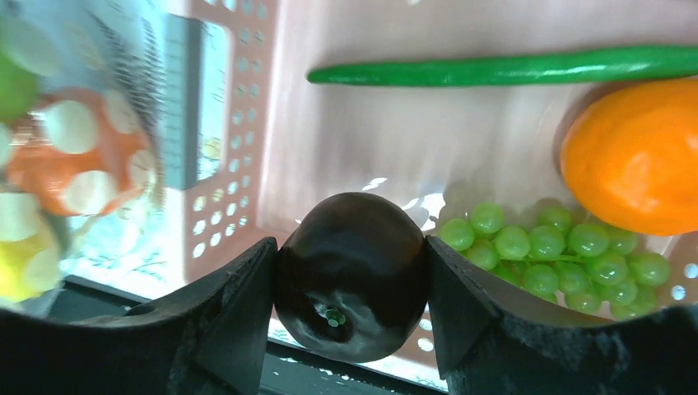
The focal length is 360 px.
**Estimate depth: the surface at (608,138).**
Roughly 0.167 meters.

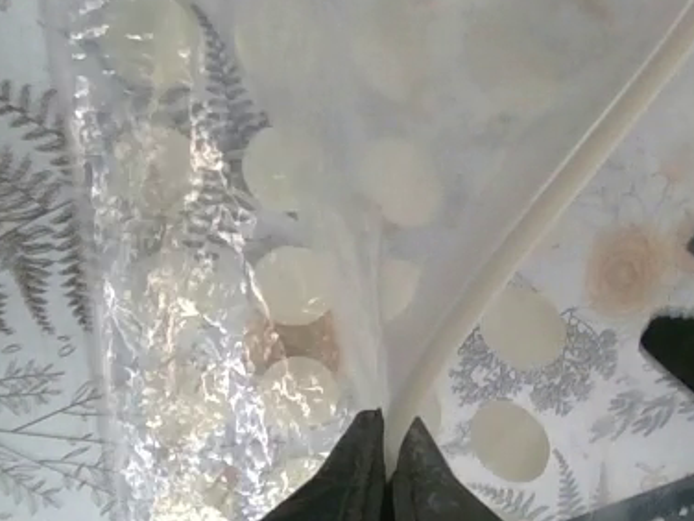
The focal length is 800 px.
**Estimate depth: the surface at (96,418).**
Roughly 0.281 meters.

